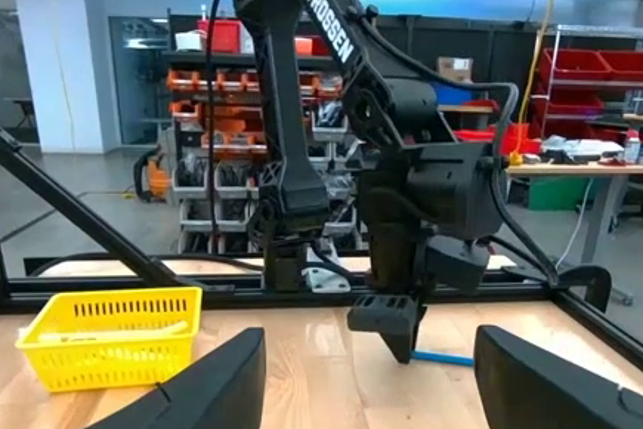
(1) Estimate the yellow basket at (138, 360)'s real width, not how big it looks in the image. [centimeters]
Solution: 14.9 centimetres
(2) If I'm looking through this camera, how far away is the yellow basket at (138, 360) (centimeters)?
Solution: 43.6 centimetres
